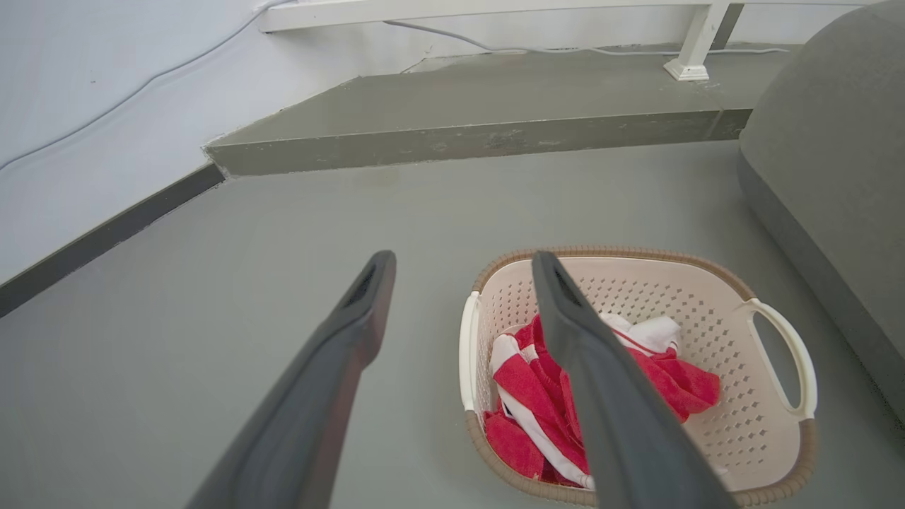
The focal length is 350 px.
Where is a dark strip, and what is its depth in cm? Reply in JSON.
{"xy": [86, 244], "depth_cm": 58.1}
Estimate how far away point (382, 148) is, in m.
0.682
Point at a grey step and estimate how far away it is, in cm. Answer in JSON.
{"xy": [491, 104], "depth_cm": 70.3}
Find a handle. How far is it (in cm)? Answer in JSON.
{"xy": [752, 306], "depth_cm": 32.7}
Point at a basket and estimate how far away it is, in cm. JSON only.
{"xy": [752, 435], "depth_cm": 30.4}
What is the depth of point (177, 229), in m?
0.632
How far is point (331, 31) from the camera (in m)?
0.712
